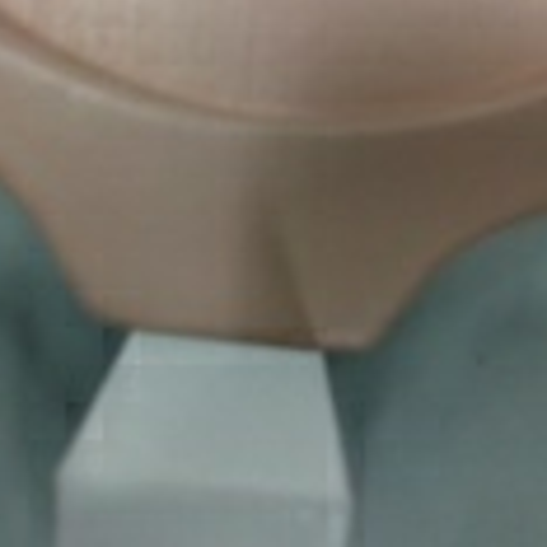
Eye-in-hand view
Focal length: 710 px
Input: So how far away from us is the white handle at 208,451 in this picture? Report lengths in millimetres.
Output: 49
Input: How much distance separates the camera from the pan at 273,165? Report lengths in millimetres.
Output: 65
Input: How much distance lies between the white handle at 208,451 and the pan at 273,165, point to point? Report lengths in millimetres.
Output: 28
